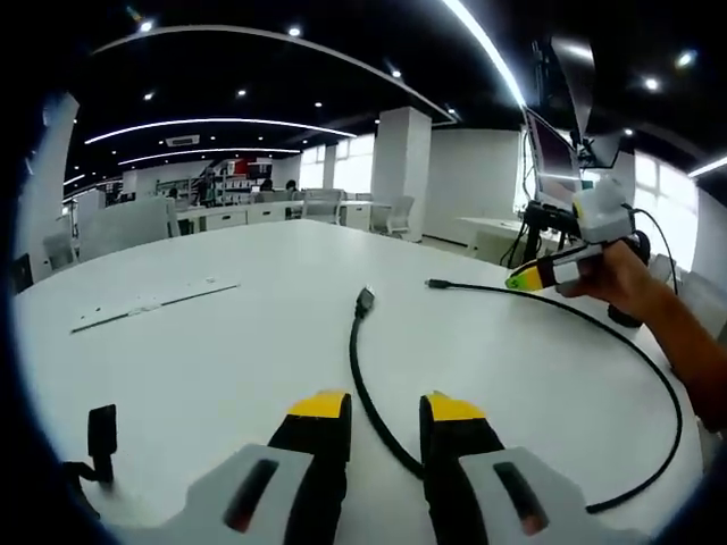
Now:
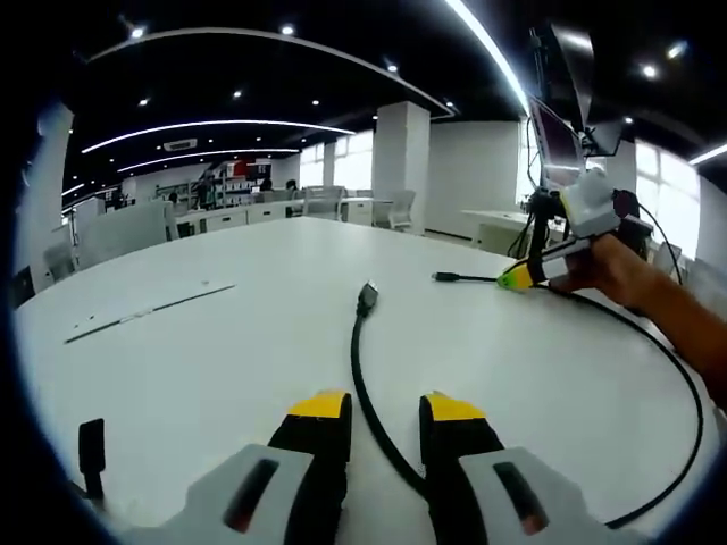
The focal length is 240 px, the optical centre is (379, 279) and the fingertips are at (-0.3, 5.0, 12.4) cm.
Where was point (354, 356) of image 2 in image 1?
[353, 356]
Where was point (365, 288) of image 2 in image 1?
[362, 292]
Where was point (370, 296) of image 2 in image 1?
[367, 300]
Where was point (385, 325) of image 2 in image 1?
[383, 327]
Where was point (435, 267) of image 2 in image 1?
[431, 273]
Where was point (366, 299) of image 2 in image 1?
[363, 302]
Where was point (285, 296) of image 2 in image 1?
[288, 297]
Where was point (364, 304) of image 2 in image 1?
[361, 307]
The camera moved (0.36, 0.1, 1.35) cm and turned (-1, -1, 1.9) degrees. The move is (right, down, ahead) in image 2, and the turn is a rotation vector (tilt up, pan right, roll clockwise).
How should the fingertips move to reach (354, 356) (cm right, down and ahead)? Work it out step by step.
In image 1: (353, 356)
Lens distortion: small
With the camera's turn undone = (353, 356) rotated by (1, 1, -1.9) degrees = (360, 352)
Shift in x = 360 − 354 = 6 px, too small to triangulate
Estimated depth ≈ 15.3 cm
Right of the camera ≈ -1.6 cm
Down from the camera ≈ 5.1 cm
From the fingertips = (right, down, depth) − fingertips = (-1.6, 5.1, 15.3) − (-0.3, 5.0, 12.4) = (-1.3, 0.1, 2.9) cm
Between the fingers? no
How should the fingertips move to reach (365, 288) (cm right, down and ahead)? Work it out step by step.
In image 1: (362, 292)
Lens distortion: small
With the camera's turn undone = (362, 292) rotated by (1, 1, -1.9) degrees = (367, 288)
Shift in x = 367 − 365 = 2 px, too small to triangulate
Estimated depth ≈ 23.3 cm
Right of the camera = (x − centre x) × depth ÷ focal length = (365 − 379) × 23.3 ÷ 240 = -1.4 cm
Down from the camera = (y − centre y) × depth ÷ focal length = (288 − 279) × 23.3 ÷ 240 = 0.9 cm
From the fingertips = (right, down, depth) − fingertips = (-1.4, 0.9, 23.3) − (-0.3, 5.0, 12.4) = (-1.1, -4.1, 10.9) cm
Between the fingers? no
